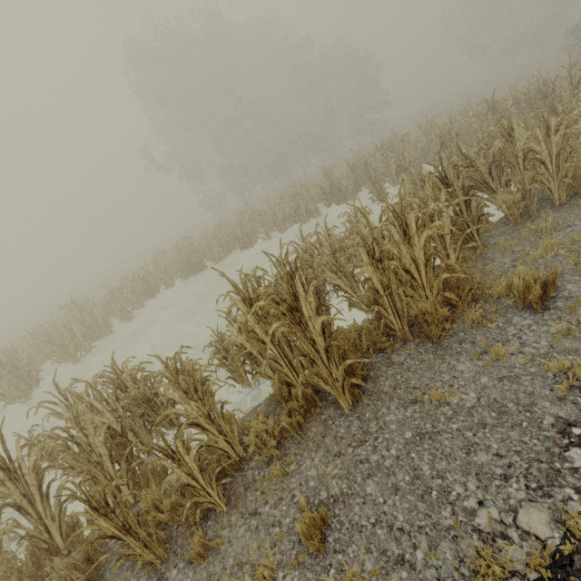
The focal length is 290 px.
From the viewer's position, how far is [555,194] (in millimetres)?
5336

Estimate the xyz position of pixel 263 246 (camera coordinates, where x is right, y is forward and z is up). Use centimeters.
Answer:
(-150, 1628, 247)

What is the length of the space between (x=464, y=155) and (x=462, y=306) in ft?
13.8

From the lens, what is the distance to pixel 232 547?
106 inches

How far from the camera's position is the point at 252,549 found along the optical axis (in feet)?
8.46

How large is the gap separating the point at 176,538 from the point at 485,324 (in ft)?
13.9

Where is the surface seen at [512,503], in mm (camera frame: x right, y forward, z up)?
(1613, 2111, -1547)

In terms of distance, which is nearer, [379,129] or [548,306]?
[548,306]

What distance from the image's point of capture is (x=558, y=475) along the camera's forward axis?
2.12 metres

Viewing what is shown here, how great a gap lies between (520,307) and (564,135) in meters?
3.52

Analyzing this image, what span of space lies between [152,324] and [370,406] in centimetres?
1201

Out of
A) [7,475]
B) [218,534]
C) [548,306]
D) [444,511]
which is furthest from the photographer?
[7,475]

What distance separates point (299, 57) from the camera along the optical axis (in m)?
29.2

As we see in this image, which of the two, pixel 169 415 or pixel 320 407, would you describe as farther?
pixel 169 415

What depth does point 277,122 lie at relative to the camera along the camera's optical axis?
31922 mm

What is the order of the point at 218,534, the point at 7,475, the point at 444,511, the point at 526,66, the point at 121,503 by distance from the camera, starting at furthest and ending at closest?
the point at 526,66
the point at 7,475
the point at 218,534
the point at 121,503
the point at 444,511

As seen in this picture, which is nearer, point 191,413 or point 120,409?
point 191,413

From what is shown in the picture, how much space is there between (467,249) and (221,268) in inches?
520

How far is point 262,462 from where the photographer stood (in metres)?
3.35

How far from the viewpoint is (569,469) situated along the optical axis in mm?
2113

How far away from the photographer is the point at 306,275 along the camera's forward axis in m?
4.21

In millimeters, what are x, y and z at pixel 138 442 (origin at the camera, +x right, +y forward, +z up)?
(-2450, 4680, -2450)

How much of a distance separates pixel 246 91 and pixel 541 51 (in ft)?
108
